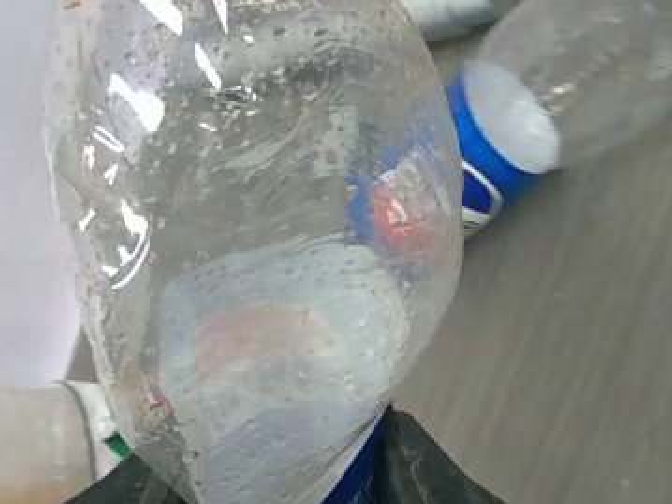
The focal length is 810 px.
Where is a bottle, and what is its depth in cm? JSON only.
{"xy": [571, 77], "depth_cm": 27.6}
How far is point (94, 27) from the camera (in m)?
0.096
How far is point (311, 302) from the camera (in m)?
0.100
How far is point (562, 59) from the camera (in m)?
0.272
